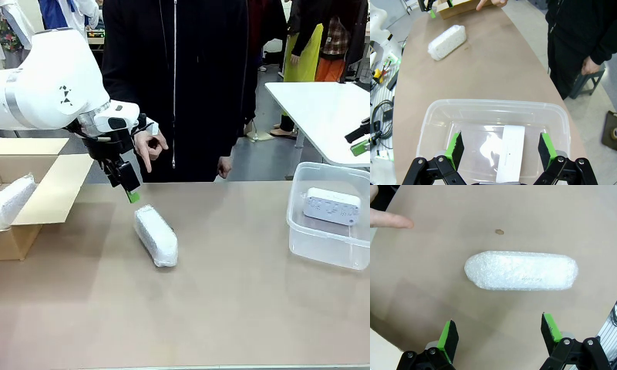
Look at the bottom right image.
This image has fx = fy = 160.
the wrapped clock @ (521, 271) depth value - 214 mm
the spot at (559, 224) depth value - 282 mm
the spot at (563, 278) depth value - 220 mm
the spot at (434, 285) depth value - 289 mm
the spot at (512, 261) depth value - 212 mm
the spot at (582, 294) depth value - 311 mm
